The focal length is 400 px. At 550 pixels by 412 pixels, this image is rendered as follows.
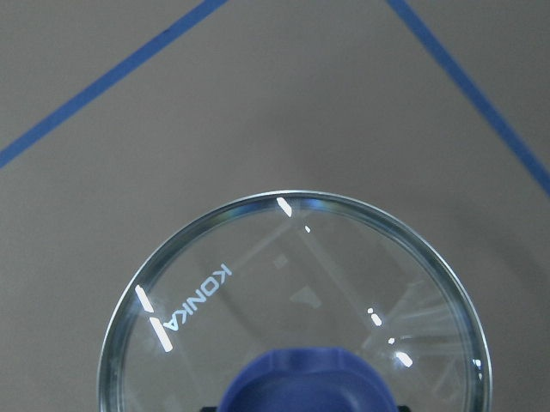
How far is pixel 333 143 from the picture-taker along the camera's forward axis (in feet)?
0.843

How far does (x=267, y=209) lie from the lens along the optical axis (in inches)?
8.45

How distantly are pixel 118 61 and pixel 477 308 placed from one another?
28.1cm

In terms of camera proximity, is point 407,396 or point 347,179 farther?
point 347,179

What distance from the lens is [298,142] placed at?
25.7 cm

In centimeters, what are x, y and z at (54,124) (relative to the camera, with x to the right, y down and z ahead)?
(-14.4, -5.5, 26.0)

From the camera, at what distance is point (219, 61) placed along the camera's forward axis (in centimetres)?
26.2

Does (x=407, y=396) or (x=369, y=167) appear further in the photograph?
(x=369, y=167)

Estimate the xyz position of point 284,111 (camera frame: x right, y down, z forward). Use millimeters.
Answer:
(6, -63, 259)

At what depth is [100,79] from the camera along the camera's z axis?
0.860 ft

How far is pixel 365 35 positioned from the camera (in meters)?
0.263

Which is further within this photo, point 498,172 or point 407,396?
point 498,172

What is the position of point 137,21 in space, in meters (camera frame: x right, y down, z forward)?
(-0.092, -0.124, 0.265)

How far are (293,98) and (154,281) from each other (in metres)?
0.143

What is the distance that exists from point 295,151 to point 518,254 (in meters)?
0.156

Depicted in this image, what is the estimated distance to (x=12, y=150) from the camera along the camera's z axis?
25.9cm

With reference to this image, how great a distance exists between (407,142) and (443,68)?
5.5 cm

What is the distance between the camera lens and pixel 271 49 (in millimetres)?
262

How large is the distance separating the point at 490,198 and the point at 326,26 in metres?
0.155

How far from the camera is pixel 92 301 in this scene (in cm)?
25.0

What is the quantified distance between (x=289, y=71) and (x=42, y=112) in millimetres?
164
